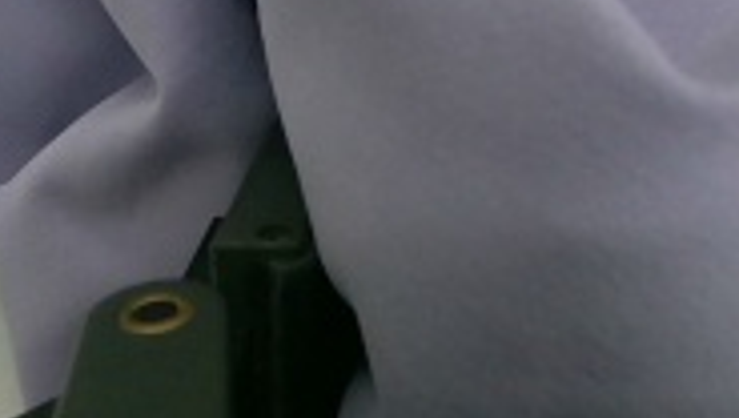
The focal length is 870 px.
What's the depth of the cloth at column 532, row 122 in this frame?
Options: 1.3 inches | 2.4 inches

2.4 inches

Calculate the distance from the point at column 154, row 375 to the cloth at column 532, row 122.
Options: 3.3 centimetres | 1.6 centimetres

3.3 centimetres

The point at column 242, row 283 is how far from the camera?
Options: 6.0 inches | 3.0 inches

3.0 inches

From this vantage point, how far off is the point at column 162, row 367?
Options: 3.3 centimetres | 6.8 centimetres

6.8 centimetres

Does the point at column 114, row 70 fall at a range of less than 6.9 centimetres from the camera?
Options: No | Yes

No

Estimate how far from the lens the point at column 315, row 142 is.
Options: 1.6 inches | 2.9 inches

2.9 inches

